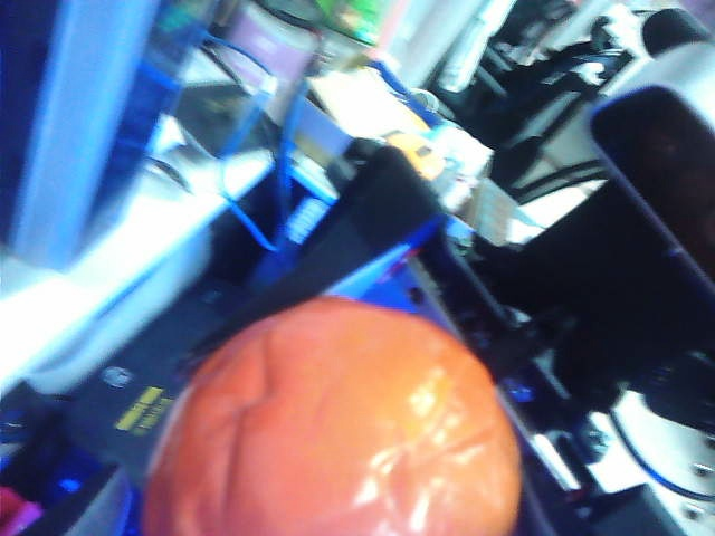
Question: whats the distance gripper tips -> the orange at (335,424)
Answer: around 0.9 in

